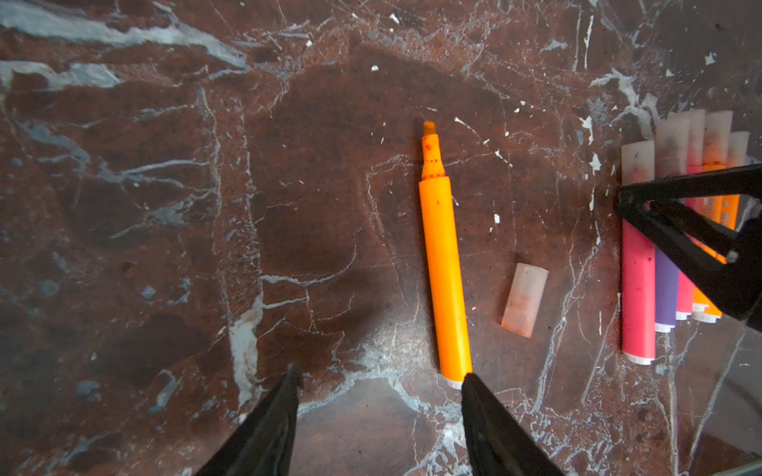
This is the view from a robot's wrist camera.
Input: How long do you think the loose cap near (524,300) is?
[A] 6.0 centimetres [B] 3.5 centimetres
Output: B
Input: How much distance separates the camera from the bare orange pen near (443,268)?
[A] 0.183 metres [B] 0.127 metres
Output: B
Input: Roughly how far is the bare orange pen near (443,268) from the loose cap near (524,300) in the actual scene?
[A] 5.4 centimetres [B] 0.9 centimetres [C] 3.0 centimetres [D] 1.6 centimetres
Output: A
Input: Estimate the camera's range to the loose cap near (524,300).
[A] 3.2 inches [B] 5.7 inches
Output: B
